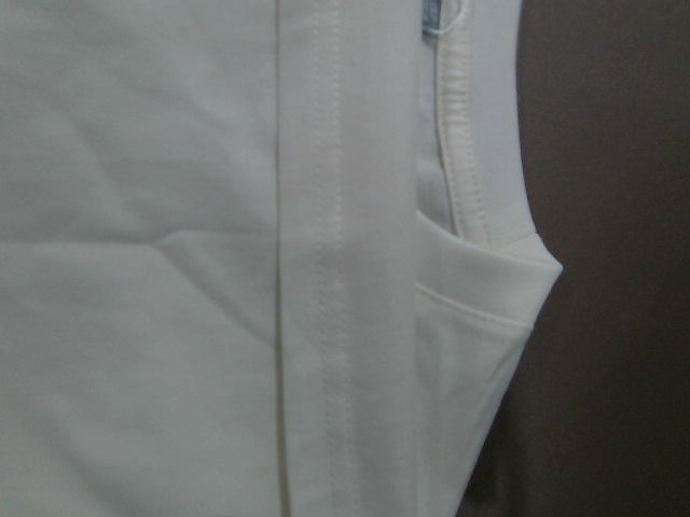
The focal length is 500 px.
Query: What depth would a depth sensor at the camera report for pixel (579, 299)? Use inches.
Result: 6.7 inches.
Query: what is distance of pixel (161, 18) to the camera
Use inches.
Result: 6.1 inches.
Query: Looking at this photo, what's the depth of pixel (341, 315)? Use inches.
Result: 6.2 inches.
